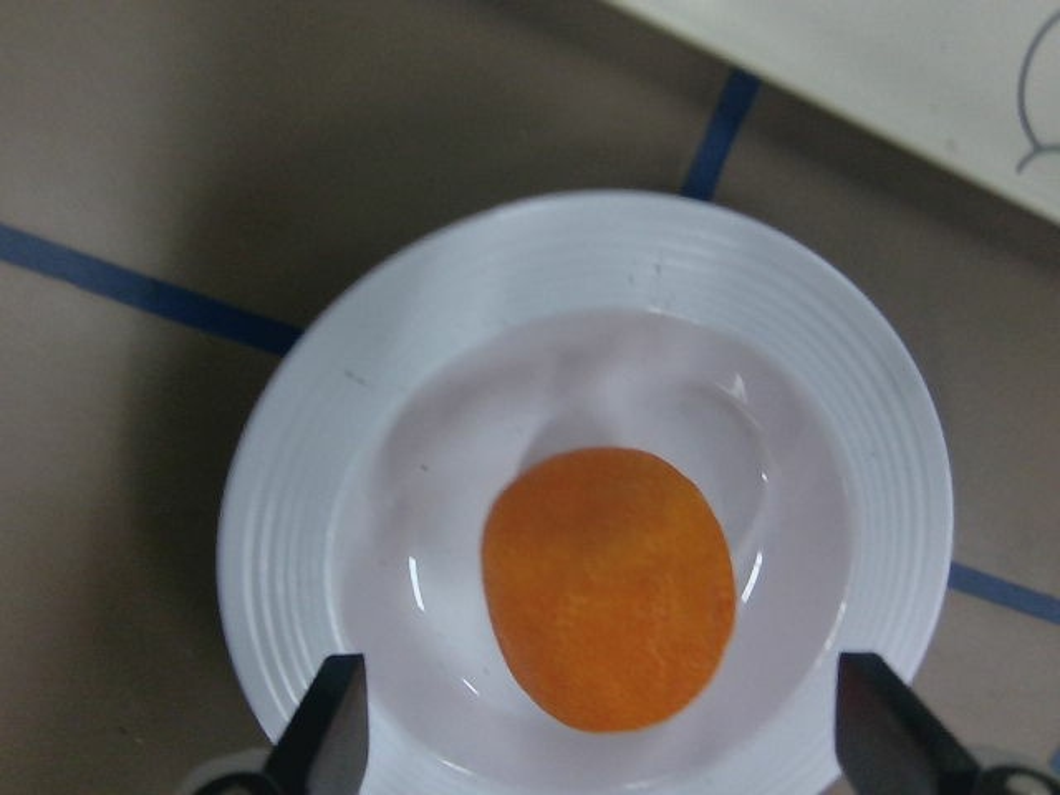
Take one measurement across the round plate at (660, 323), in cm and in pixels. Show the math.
Real size ≈ 21.8 cm
Opposite edges: (226, 493), (949, 493)
Size in pixels = 949 - 226 = 723 px
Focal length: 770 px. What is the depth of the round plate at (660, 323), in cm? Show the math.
Depth = focal length * real size / size in pixels = 770 * 21.8 / 723 = 23.2 cm
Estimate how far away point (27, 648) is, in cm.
24.6
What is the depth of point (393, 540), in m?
0.235
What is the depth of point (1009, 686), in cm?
28.9
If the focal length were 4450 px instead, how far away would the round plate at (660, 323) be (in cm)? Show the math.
Depth = focal length * real size / size in pixels = 4450 * 21.8 / 723 = 134.2 cm
